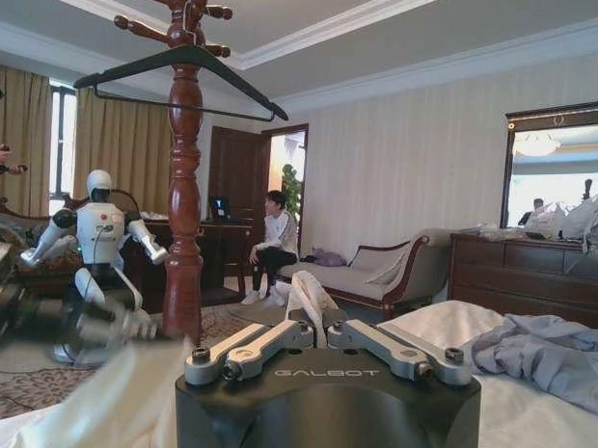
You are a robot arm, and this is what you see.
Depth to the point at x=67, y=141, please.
The z-distance from the camera to the point at x=67, y=141 is 14.6 ft.

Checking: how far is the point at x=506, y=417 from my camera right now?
The point at x=506, y=417 appears at a camera distance of 2.2 ft.

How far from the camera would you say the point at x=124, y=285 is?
The image puts the point at x=124, y=285 at a depth of 7.6 ft.

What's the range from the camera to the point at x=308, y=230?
From the viewpoint of this photo, the point at x=308, y=230 is 15.9 ft away.

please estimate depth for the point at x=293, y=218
The distance from the camera to the point at x=293, y=218 comes out to 13.3 ft.

